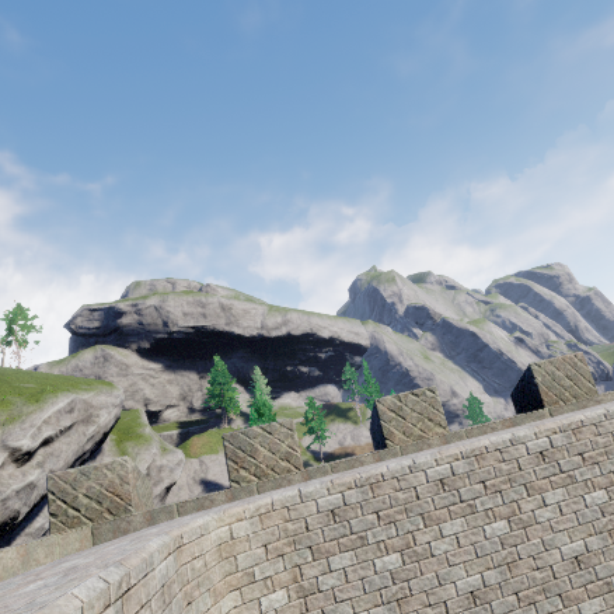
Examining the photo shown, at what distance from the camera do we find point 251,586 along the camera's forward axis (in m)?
3.82

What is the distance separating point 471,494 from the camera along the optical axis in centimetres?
424

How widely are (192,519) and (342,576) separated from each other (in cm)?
145

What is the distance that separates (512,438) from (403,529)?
4.83 feet

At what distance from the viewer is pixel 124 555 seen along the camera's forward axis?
100 inches

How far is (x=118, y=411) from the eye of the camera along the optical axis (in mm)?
48056

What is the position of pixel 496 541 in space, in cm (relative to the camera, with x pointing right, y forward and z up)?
(186, 411, -230)

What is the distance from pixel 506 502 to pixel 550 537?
53 centimetres

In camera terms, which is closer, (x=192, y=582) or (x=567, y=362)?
(x=192, y=582)

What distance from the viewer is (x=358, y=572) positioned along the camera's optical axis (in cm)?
399

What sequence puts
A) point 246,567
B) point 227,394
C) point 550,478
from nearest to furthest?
1. point 246,567
2. point 550,478
3. point 227,394

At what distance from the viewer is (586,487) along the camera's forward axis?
14.1 ft

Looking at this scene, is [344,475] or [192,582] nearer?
[192,582]

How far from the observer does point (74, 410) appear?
42782 mm

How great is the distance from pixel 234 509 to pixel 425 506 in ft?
5.91

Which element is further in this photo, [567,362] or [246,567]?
[567,362]

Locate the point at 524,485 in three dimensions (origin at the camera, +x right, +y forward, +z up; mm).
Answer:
(2224, 4286, -1832)

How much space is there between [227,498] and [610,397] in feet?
25.8

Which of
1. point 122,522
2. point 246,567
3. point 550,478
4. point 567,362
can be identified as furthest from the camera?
point 567,362

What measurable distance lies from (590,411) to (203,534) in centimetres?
419

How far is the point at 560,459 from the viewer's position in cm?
439

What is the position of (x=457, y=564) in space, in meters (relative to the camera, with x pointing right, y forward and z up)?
(1.44, 4.03, -2.45)

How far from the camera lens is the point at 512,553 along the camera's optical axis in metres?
4.08
